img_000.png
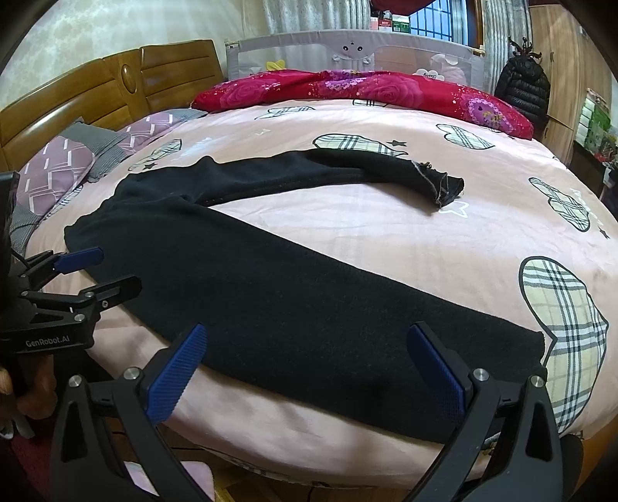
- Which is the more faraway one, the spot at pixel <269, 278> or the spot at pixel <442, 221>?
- The spot at pixel <442, 221>, it's more distant.
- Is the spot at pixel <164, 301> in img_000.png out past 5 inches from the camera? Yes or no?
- yes
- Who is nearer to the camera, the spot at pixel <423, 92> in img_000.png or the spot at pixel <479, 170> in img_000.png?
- That would be the spot at pixel <479, 170> in img_000.png.
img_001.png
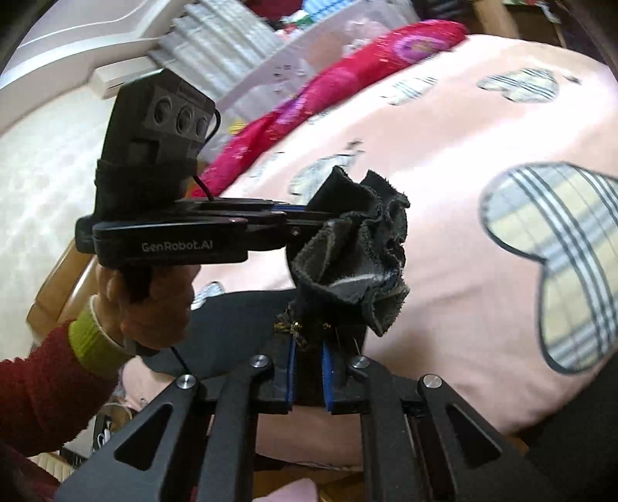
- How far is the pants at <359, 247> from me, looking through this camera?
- About 3.4 inches.
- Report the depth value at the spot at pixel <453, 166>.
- Depth: 9.5 inches.
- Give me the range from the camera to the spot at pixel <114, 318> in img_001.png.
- I'd say 4.8 inches.
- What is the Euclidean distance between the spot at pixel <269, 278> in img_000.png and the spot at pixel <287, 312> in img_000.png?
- About 1.5 inches.
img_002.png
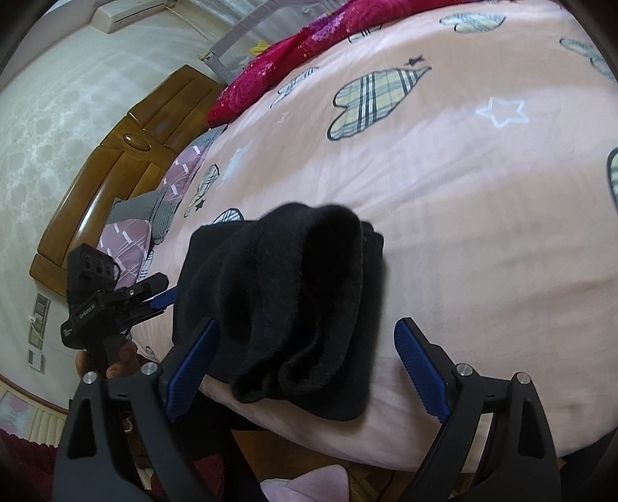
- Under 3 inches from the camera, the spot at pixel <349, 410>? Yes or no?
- no
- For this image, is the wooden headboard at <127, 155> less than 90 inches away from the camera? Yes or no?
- yes
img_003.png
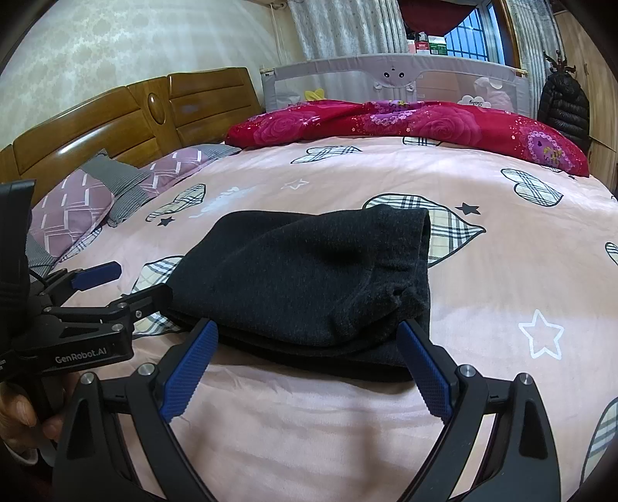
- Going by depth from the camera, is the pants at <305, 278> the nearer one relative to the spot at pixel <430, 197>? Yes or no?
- yes
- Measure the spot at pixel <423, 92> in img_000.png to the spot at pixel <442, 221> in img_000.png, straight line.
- ~31.3 inches
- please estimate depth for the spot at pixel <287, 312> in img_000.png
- It's about 6.9 inches away.
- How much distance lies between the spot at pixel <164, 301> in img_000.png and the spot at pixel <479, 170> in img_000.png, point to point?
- Around 21.6 inches, point to point.
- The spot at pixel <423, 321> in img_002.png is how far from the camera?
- Approximately 5.2 inches.
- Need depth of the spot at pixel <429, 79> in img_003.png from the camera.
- 43.2 inches from the camera.
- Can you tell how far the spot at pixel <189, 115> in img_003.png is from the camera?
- Looks like 42.4 inches.
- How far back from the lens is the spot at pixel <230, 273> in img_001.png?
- I'd say 19.3 inches.
